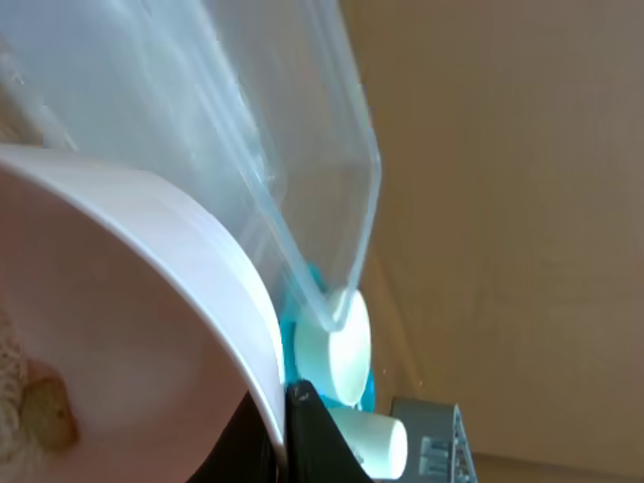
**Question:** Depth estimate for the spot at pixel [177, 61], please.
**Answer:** 30.4 centimeters

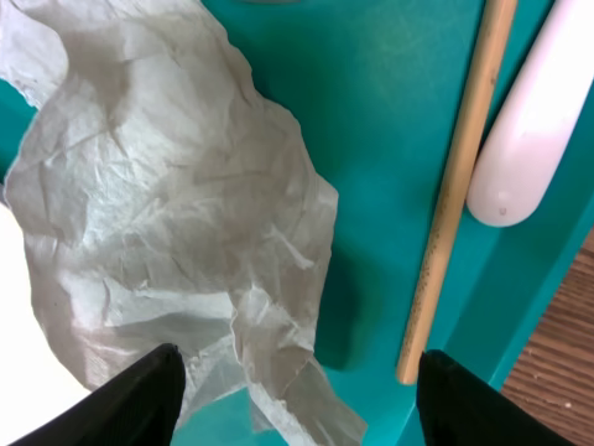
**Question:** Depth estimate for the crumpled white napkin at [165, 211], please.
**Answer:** 9.7 centimeters

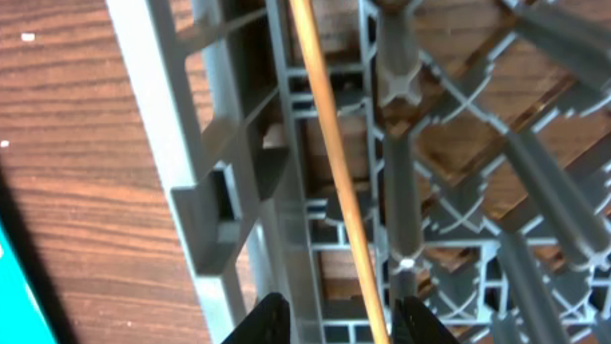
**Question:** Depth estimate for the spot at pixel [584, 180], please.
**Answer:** 18.3 centimeters

